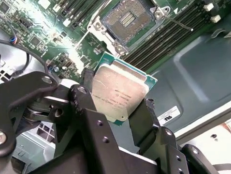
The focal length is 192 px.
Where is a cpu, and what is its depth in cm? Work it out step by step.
Pixel: (121, 87)
Edges: (92, 77), (139, 103)
Size in pixels = √((139 - 92)² + (103 - 77)²) = 54 px
True size ≈ 4.2 cm
Distance from the camera = focal length × true size / size in pixels = 192 × 4.2 / 54 = 14.9 cm
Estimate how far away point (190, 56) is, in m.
0.277
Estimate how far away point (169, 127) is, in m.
0.215
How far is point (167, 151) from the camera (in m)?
0.097
